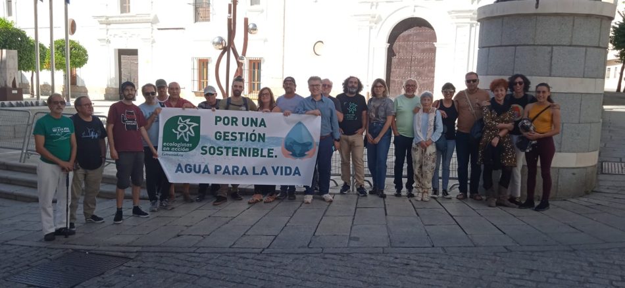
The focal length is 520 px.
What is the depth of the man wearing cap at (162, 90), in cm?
755.9
